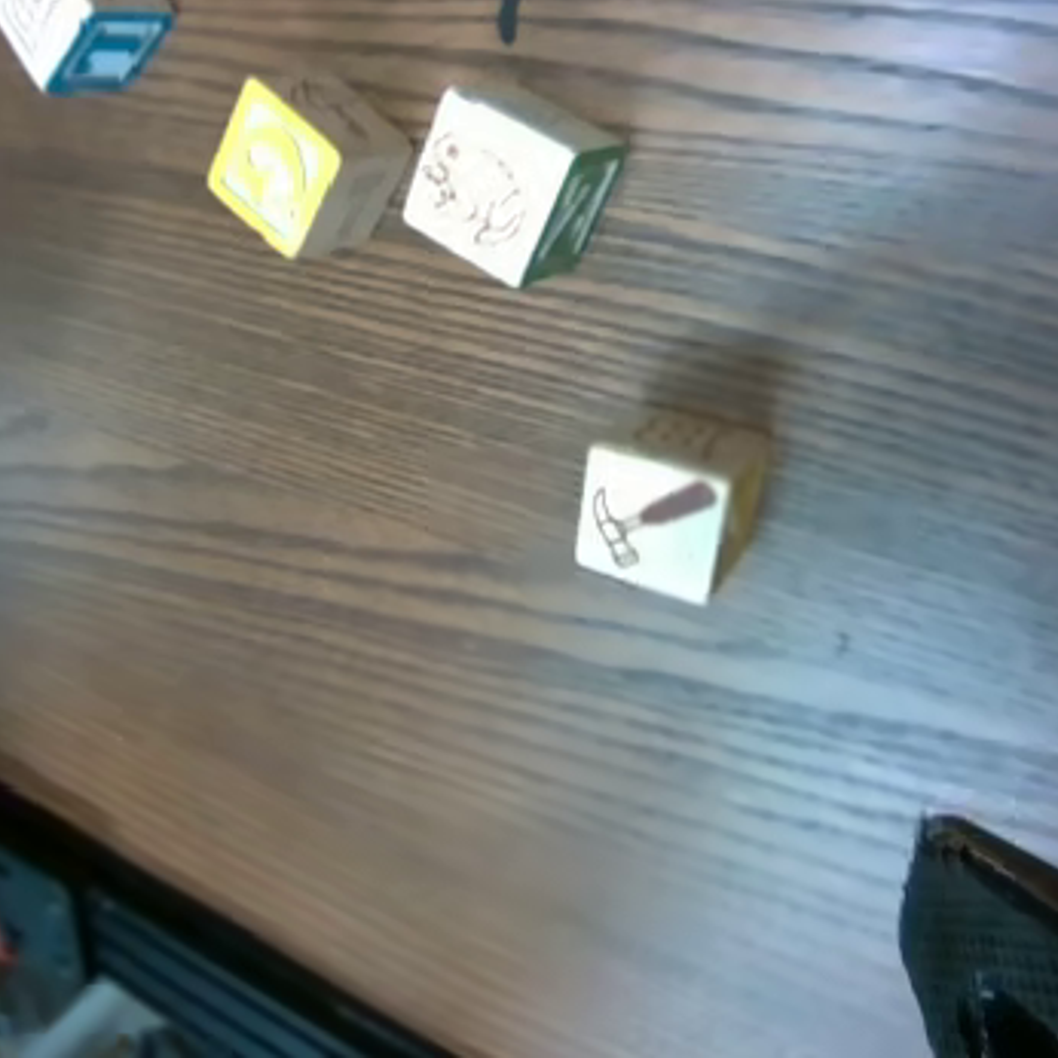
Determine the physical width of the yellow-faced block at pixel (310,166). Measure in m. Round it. Roughly 0.04 m.
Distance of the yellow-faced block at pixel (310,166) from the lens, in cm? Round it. 22 cm, roughly.
